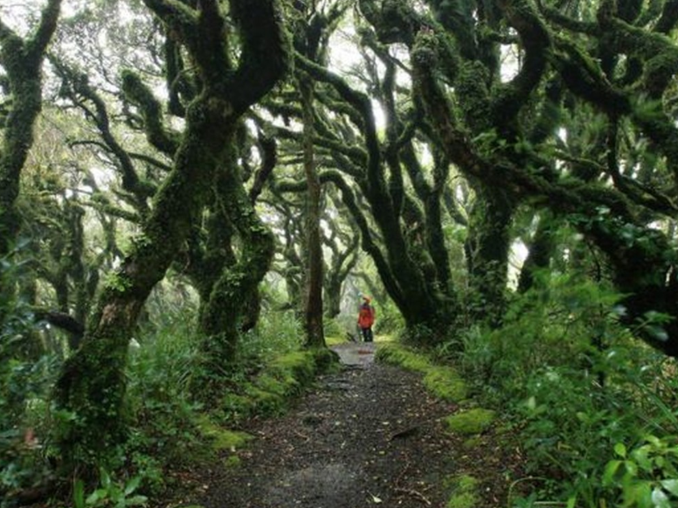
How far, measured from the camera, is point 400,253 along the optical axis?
37.9 ft

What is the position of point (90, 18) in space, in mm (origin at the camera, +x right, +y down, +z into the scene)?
(-5845, -5541, 12886)

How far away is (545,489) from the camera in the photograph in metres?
3.67

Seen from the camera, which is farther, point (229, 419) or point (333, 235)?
point (333, 235)

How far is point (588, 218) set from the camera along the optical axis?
3723mm

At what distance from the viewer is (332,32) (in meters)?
11.9

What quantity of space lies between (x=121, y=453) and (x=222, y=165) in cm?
446

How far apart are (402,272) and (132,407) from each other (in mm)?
7539

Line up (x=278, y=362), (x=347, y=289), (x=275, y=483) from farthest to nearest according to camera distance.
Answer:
(x=347, y=289) → (x=278, y=362) → (x=275, y=483)

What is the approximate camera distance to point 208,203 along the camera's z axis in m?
8.40

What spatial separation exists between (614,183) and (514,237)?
981 millimetres

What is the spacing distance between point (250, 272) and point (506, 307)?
3452mm

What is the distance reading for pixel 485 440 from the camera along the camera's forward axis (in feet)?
16.5

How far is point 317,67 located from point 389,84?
2.69 m

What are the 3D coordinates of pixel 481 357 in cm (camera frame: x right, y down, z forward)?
(165, 120, 640)

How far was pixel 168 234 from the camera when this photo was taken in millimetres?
5365

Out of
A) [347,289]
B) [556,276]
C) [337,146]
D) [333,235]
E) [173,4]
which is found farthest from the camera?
[347,289]

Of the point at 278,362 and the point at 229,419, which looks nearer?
the point at 229,419

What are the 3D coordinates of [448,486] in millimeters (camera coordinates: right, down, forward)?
(854, 1811, 4324)

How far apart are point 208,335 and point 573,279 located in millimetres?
5040

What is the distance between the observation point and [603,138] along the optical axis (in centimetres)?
750

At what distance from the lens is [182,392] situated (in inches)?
218

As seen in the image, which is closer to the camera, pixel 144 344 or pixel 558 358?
pixel 558 358
